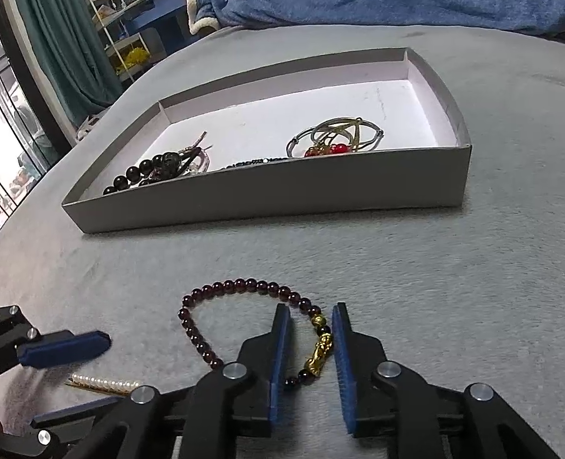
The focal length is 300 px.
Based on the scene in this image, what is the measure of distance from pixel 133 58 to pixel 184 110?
6.716ft

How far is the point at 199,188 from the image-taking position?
6.27 inches

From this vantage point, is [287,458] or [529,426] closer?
[529,426]

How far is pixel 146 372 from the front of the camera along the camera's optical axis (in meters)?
0.121

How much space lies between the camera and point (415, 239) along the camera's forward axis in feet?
0.432

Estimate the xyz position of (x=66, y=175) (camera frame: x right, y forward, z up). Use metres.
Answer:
(-0.330, 0.364, 0.084)

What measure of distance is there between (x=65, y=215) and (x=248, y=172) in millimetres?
266

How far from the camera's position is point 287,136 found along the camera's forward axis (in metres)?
0.229

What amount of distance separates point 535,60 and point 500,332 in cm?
46.9

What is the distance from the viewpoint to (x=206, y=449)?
4.9 centimetres

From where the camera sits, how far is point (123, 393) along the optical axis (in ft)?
0.371

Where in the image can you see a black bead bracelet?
[136,173]

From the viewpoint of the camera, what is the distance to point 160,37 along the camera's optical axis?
149.0 cm

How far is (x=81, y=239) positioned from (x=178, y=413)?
22.5 centimetres

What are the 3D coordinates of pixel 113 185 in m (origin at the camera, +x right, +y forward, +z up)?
(-0.169, 0.262, 0.045)

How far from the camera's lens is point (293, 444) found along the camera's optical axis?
0.085 metres

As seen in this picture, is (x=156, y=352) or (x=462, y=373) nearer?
(x=462, y=373)

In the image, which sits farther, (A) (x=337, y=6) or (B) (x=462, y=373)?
(A) (x=337, y=6)

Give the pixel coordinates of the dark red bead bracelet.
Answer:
(234, 285)
